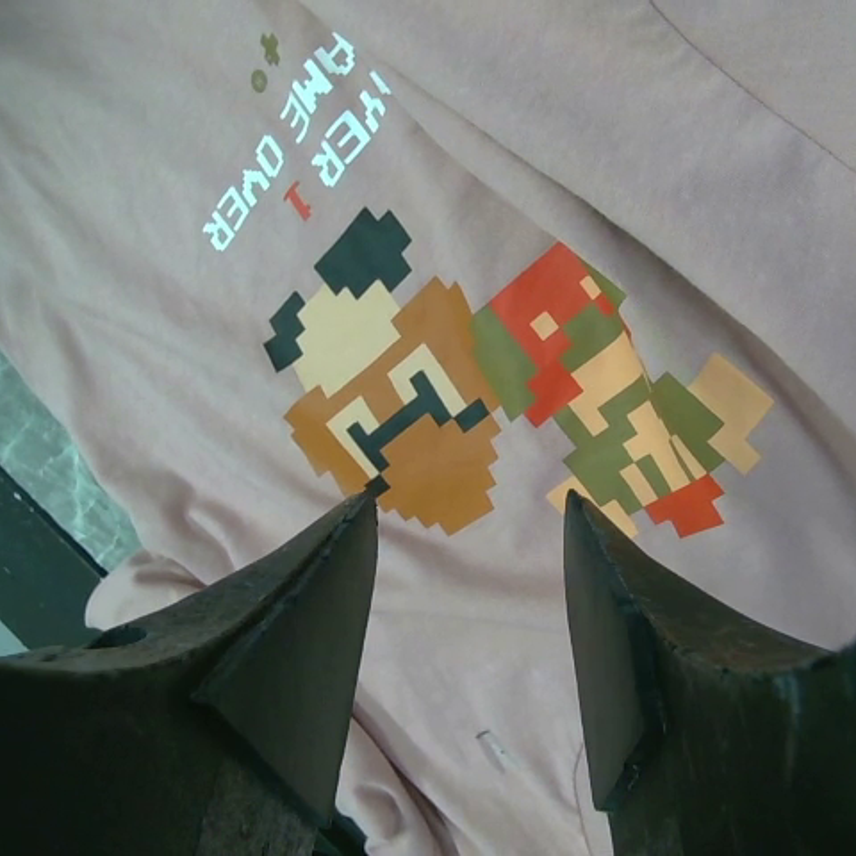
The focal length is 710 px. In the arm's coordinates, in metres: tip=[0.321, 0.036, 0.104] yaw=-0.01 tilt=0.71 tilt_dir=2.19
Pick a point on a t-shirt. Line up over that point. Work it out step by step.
T-shirt: pixel (835, 214)
Going straight down, the gripper lands at: (604, 403)
Offset right in the picture ≈ 0.059 m
Offset up in the picture ≈ 0.060 m
Picture right, in the arm's axes = (cos(yaw), sin(yaw)) = (cos(-0.01), sin(-0.01)) = (1.000, -0.010)
Picture up, in the arm's axes = (-sin(yaw), cos(yaw)) = (0.010, 1.000)
Move = offset right × picture right + offset up × picture up = 0.059 × (1.000, -0.010) + 0.060 × (0.010, 1.000) = (0.060, 0.059) m
Goal = tip + move = (0.321, 0.036) + (0.060, 0.059) = (0.381, 0.095) m
Length of the move = √(0.060² + 0.059²) = 0.084 m
Lined up to begin with (within 0.02 m)? 0.084 ≥ 0.02, so no
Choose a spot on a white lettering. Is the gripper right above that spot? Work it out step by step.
White lettering: pixel (330, 173)
Going straight down, the gripper lands at: (604, 403)
Offset right in the picture ≈ -0.104 m
Offset up in the picture ≈ 0.071 m
Picture right, in the arm's axes = (cos(yaw), sin(yaw)) = (cos(-0.01), sin(-0.01)) = (1.000, -0.010)
Picture up, in the arm's axes = (-sin(yaw), cos(yaw)) = (0.010, 1.000)
Move = offset right × picture right + offset up × picture up = -0.104 × (1.000, -0.010) + 0.071 × (0.010, 1.000) = (-0.103, 0.072) m
Goal = tip + move = (0.321, 0.036) + (-0.103, 0.072) = (0.218, 0.108) m
Length of the move = √((-0.103)² + 0.072²) = 0.126 m
Lined up (within 0.02 m)? 0.126 ≥ 0.02, so no
